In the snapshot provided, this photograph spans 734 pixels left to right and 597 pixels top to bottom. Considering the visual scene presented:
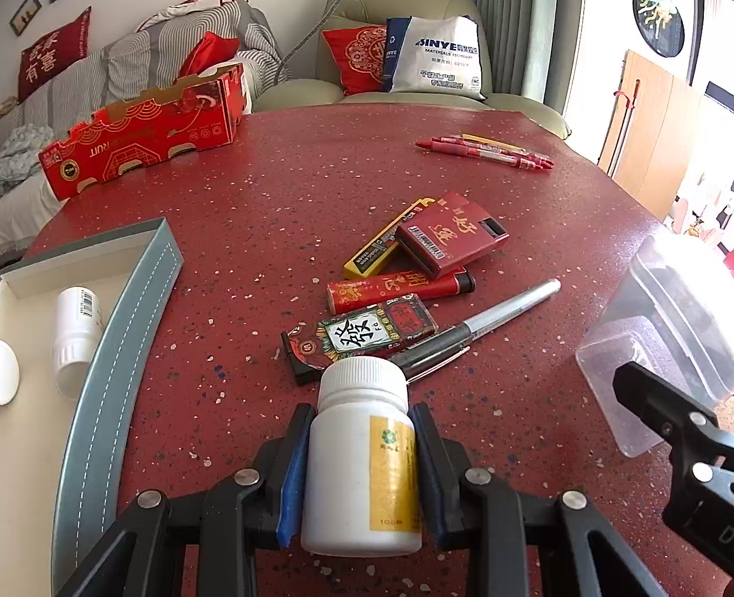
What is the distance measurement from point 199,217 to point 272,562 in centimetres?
23.9

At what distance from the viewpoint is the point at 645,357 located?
10.0 centimetres

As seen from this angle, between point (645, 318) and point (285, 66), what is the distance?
1682 mm

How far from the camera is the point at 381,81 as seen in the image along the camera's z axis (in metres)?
1.037

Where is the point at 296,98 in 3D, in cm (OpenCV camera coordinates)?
(-19.9, -58.9, 82.8)

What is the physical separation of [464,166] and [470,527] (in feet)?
1.022

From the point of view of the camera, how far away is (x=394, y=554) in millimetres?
70

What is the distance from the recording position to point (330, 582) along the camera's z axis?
3.15 inches

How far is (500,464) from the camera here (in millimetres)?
111

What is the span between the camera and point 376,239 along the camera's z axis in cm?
19.3

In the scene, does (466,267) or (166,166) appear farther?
(166,166)

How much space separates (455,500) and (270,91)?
1.083 metres

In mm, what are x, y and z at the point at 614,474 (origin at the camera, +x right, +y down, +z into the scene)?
(112, 74, 101)

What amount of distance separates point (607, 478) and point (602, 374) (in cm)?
4.9

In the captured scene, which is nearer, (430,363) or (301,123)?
(430,363)

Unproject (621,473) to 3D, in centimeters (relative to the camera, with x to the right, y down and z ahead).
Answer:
(11.7, 7.5, 10.1)

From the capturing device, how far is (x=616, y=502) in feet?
0.301

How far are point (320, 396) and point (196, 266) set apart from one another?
13.7 cm

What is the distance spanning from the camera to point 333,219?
22.5 cm

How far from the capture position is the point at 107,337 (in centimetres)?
10.6

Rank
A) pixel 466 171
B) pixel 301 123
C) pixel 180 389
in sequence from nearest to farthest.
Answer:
pixel 180 389 → pixel 466 171 → pixel 301 123

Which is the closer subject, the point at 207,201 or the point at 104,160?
the point at 207,201

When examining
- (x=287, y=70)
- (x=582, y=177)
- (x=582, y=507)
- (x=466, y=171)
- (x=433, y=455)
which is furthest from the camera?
(x=287, y=70)
